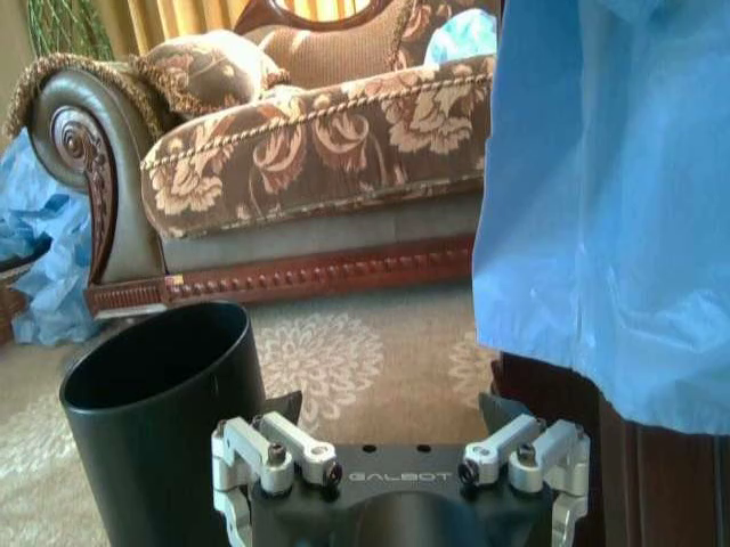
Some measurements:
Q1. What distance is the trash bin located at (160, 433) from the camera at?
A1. Looks like 37.7 centimetres.

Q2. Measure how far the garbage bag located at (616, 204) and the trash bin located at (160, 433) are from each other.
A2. ~42.8 centimetres

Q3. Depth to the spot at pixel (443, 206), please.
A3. Somewhere near 93.9 centimetres.

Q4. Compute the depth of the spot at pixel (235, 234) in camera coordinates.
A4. Its depth is about 100.7 centimetres.

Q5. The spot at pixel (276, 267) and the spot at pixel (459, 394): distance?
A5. Just about 55.8 centimetres.

